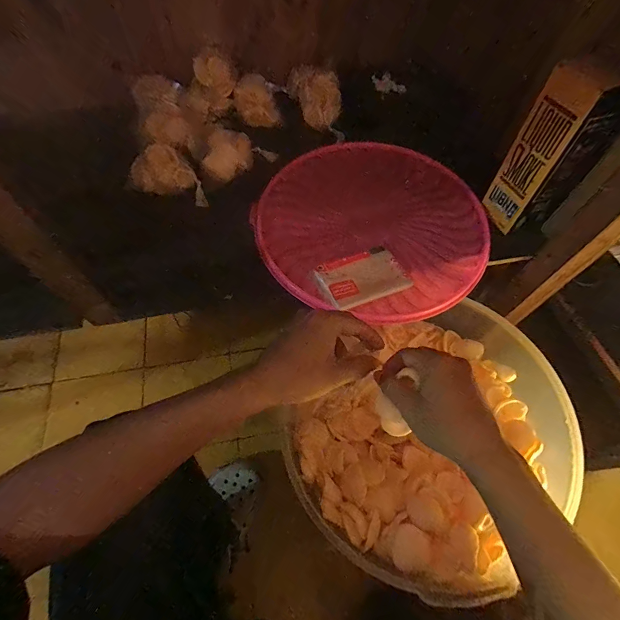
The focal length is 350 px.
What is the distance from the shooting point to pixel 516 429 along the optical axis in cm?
44.6

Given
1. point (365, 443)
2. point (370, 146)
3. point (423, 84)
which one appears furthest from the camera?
point (423, 84)

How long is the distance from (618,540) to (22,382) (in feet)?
4.22

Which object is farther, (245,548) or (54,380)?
(54,380)

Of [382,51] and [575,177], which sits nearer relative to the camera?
[575,177]

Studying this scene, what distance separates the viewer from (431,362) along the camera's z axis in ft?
1.08

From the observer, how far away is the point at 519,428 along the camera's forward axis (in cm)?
44.6

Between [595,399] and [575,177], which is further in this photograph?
[595,399]

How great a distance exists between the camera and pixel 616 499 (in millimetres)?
715

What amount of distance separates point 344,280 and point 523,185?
26.8cm

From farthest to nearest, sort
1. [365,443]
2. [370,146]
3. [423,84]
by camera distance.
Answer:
[423,84] > [370,146] > [365,443]

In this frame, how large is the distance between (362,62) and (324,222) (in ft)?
1.19

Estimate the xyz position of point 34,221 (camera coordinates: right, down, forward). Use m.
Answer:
(-0.535, -0.172, 0.677)

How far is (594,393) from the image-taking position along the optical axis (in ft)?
2.20

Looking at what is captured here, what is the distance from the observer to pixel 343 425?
0.46 meters

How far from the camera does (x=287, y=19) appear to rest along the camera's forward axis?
604 mm

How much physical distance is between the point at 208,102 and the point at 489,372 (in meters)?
0.63

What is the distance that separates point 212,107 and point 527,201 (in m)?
0.52

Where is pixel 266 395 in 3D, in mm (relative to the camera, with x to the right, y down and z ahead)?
(-36, 72, 292)

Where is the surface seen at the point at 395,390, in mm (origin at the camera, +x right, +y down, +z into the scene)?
(82, 77, 336)

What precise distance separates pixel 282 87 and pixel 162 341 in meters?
0.61

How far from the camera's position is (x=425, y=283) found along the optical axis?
18.56 inches

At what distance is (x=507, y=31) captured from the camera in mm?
559
